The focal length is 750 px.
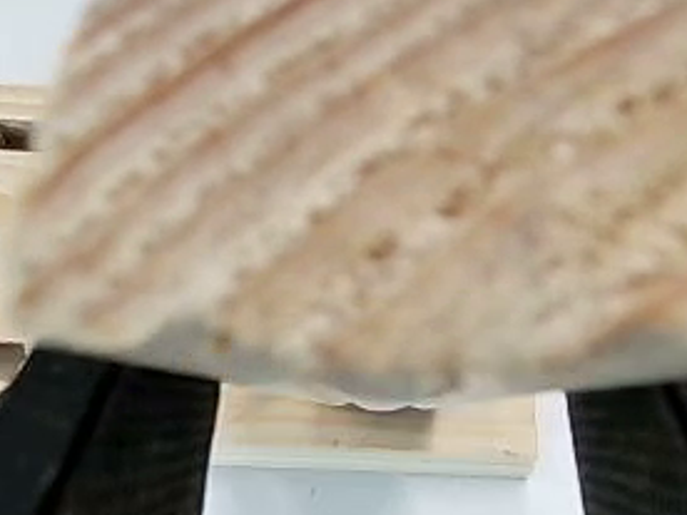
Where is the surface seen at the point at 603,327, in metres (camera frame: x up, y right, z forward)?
(-0.006, 0.021, 0.060)

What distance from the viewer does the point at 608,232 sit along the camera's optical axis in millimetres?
61

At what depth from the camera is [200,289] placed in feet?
0.200

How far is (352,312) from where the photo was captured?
0.062 m

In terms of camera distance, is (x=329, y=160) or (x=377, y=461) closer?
(x=329, y=160)

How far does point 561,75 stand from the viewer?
0.214 feet

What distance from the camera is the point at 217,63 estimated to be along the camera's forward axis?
0.068 metres

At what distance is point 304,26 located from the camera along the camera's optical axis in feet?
0.233

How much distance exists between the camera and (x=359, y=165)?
0.213ft

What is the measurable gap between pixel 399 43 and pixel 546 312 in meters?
0.028

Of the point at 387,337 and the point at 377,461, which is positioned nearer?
the point at 387,337

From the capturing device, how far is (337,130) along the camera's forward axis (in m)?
0.066

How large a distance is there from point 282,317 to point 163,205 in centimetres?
1.4

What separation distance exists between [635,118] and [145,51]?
46 mm

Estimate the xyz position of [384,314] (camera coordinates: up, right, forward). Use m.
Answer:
(-0.005, 0.003, 0.061)

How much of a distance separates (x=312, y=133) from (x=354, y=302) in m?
0.016

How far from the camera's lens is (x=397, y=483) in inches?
10.01

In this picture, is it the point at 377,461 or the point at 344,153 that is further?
the point at 377,461

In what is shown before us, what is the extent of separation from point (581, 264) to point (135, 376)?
0.127ft

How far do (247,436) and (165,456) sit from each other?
17.6 centimetres

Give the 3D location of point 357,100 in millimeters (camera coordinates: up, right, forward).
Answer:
(14, 1, 67)
